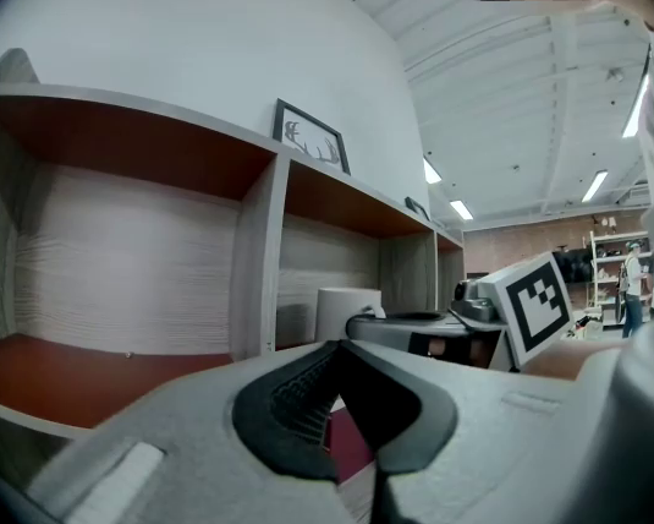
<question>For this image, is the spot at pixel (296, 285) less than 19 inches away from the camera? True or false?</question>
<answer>true</answer>
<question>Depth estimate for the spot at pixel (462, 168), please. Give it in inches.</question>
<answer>86.0 inches</answer>
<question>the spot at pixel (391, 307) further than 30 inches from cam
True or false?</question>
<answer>false</answer>
